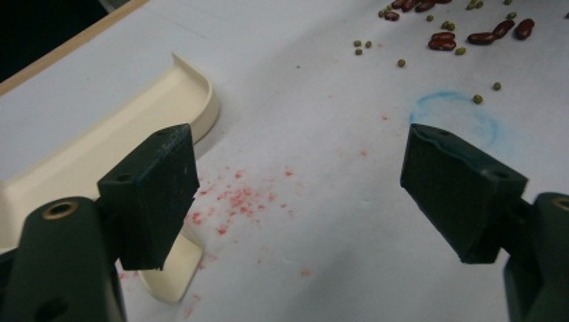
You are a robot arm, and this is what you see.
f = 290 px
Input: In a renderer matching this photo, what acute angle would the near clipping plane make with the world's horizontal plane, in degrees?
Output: approx. 36°
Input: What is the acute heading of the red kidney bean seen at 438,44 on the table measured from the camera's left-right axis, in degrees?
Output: approx. 17°
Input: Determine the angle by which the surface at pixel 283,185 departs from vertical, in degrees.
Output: approx. 90°
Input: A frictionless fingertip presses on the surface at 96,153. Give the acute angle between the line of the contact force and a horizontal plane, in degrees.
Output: approx. 89°
